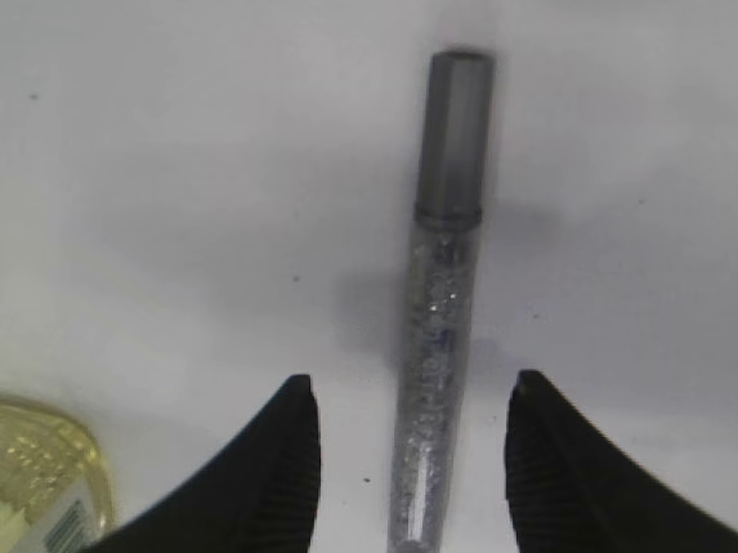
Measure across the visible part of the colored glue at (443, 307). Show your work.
Actual span ≈ 1.5 cm
Endpoints: (403, 303), (472, 311)
Span in pixels = √((472 - 403)² + (311 - 303)²) = 69 px
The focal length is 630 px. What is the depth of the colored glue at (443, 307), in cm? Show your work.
Distance = focal length · actual span / span in pixels = 630 · 1.5 / 69 = 13.7 cm
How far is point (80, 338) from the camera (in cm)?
16.3
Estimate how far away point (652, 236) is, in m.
0.130
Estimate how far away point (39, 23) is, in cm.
13.2
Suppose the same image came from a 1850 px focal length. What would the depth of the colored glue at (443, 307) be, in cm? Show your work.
Distance = focal length · actual span / span in pixels = 1850 · 1.5 / 69 = 40.2 cm
